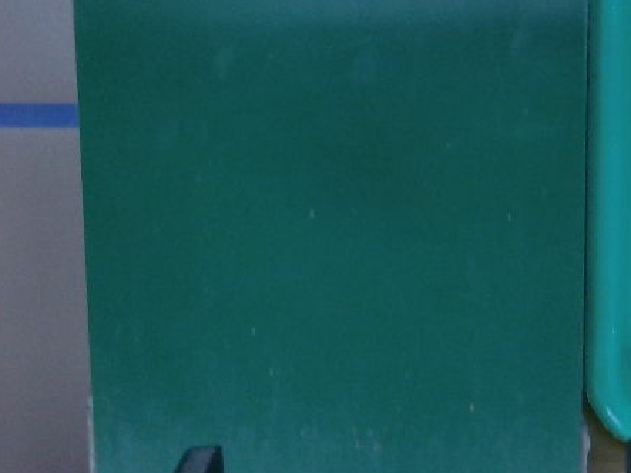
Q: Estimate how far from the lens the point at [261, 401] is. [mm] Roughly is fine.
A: 206
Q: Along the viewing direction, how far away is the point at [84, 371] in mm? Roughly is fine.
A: 294
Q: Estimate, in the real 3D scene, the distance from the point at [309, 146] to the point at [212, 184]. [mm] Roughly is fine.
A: 31
